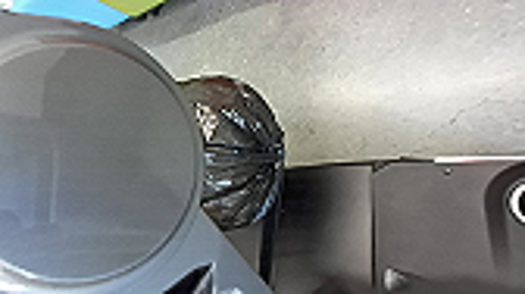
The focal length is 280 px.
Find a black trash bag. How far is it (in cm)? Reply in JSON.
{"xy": [242, 132], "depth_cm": 45.7}
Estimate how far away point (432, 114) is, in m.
0.607
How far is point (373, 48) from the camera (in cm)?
70.2
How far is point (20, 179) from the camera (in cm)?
17.9
